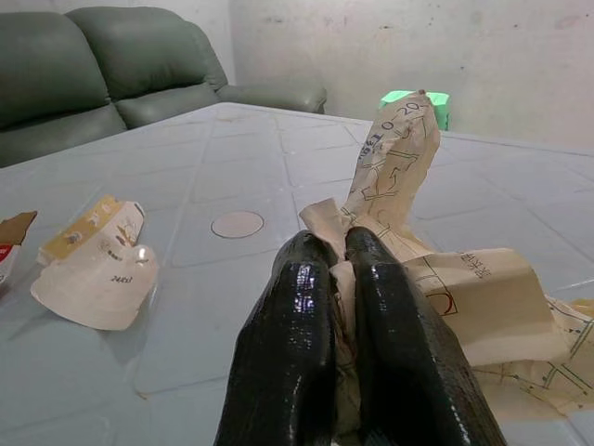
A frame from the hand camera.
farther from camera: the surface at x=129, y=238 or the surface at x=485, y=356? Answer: I think the surface at x=129, y=238.
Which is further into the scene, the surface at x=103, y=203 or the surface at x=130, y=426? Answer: The surface at x=103, y=203 lies farther out.
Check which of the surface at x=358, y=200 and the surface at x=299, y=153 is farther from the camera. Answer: I think the surface at x=299, y=153.
